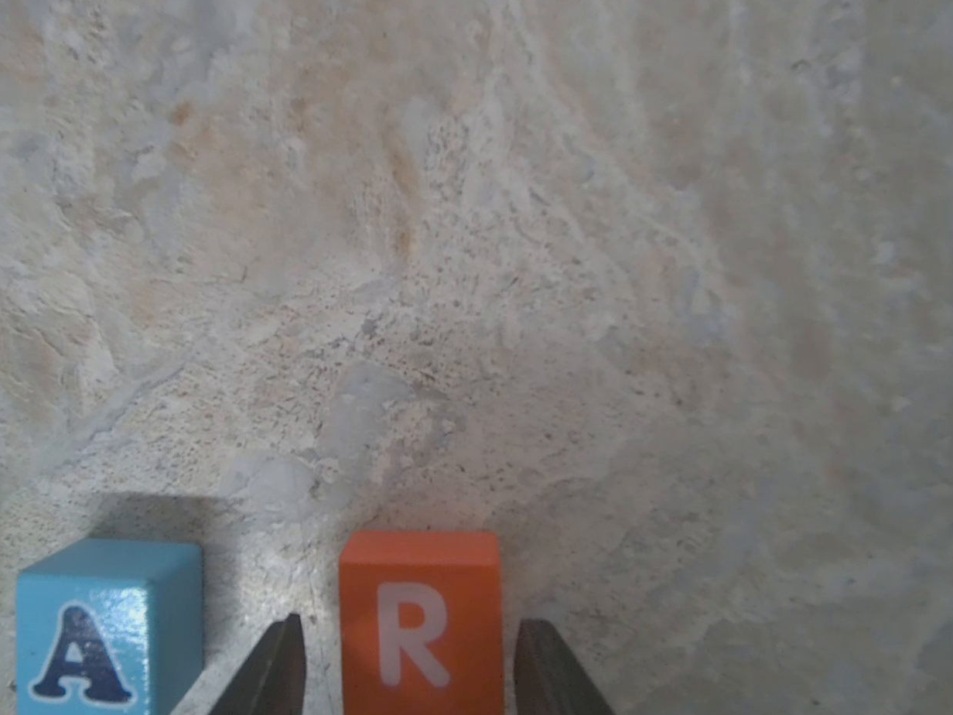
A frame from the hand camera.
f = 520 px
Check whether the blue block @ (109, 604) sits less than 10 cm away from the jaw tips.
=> yes
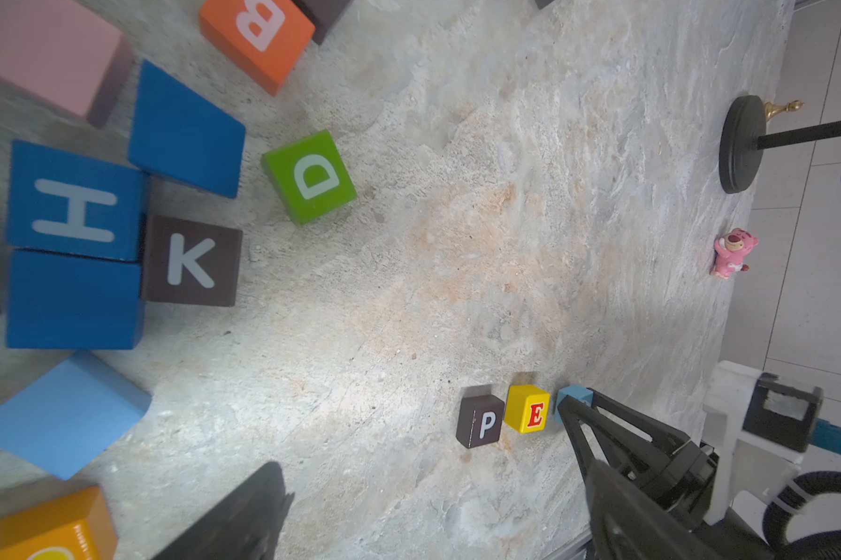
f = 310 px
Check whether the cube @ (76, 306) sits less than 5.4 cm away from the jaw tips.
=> no
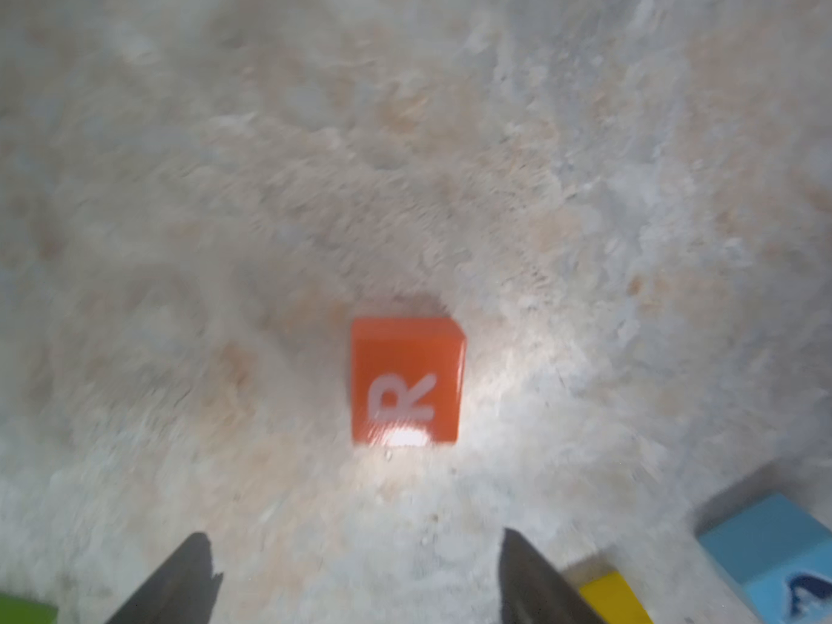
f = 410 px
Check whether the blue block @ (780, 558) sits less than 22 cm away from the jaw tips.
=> yes
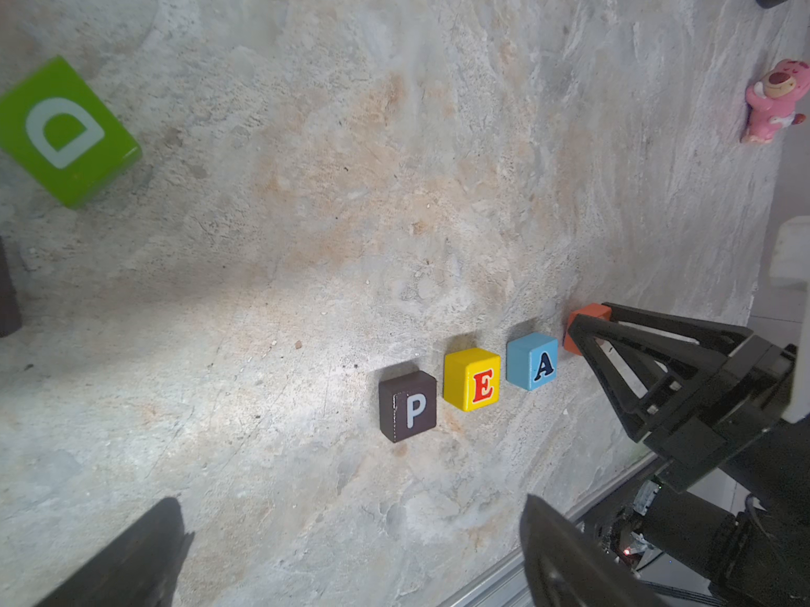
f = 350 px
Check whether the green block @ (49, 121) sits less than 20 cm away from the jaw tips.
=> yes
